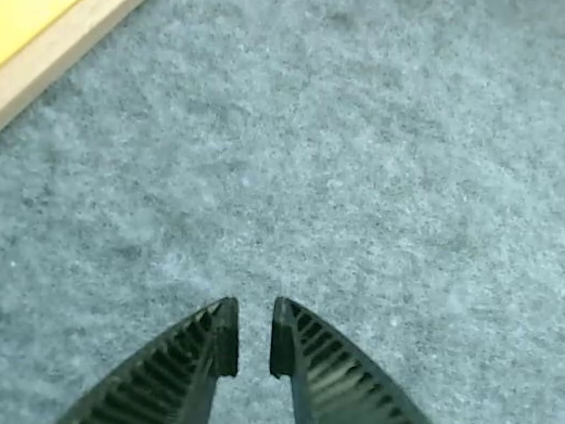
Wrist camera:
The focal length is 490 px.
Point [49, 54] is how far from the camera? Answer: 15.0 cm.
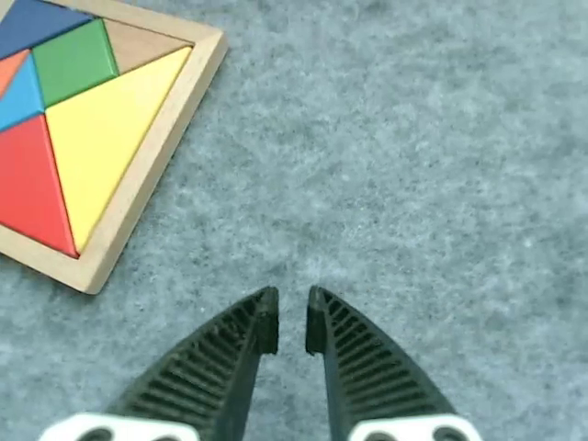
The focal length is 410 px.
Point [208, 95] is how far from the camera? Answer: 18.0 cm.
